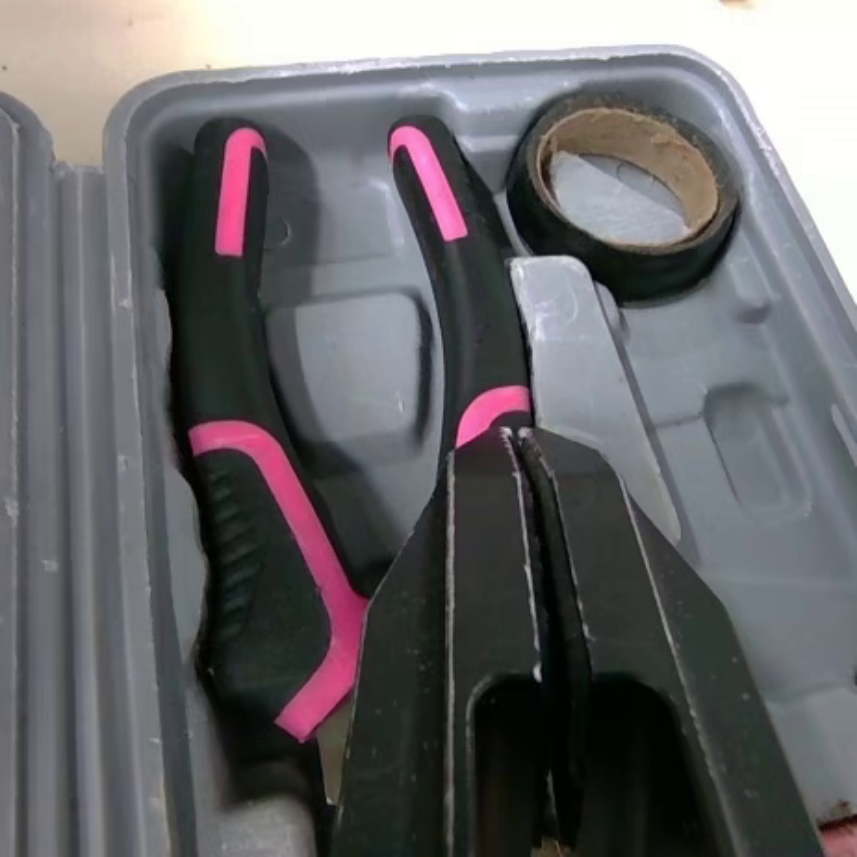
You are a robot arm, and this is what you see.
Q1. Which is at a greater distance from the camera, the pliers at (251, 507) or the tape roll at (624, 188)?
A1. the tape roll

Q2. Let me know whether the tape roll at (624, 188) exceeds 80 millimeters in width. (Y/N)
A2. N

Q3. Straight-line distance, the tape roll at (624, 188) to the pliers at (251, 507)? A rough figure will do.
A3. 9 centimeters

